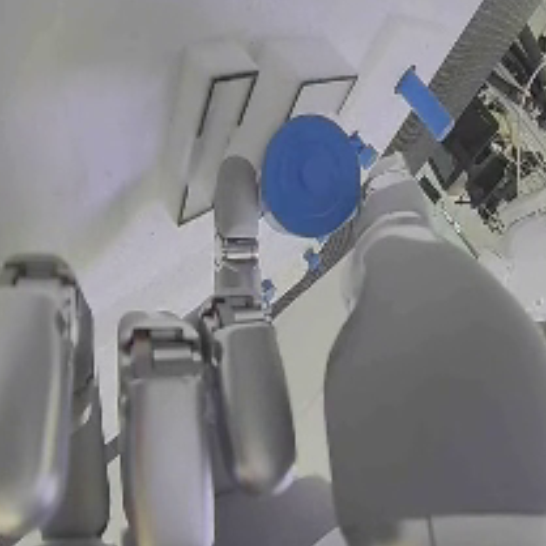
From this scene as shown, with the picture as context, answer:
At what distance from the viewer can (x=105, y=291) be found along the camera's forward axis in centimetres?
14.6

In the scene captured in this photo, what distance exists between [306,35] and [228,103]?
0.047m

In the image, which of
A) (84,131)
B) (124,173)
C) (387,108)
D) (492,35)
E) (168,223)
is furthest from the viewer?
(492,35)

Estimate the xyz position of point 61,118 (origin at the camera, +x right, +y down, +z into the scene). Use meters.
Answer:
(-0.055, -0.031, 0.078)

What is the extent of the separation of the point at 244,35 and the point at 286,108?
25 millimetres

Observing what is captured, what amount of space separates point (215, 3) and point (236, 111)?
2.9 cm

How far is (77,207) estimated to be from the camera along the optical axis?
4.04 inches

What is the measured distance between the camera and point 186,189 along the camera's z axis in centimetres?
12.2

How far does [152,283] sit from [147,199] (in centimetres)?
5.4

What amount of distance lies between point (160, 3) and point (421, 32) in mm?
186

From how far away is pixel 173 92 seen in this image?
102mm

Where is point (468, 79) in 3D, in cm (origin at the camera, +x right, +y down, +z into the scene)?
(26.5, -21.4, 40.8)

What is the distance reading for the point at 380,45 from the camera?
0.171 meters

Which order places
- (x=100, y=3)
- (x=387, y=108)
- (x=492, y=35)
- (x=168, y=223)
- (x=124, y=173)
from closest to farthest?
1. (x=100, y=3)
2. (x=124, y=173)
3. (x=168, y=223)
4. (x=387, y=108)
5. (x=492, y=35)

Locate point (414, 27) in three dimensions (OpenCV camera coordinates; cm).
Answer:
(8.4, -12.0, 18.3)

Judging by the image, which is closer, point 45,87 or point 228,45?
point 45,87

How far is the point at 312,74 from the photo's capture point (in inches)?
4.63

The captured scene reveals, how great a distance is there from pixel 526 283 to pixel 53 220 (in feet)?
1.218

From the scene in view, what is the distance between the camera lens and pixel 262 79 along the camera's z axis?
11.0cm

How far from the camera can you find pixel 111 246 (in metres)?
0.129

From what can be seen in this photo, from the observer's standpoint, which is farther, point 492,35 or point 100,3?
point 492,35

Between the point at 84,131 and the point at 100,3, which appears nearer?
the point at 100,3

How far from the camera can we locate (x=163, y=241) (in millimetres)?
155
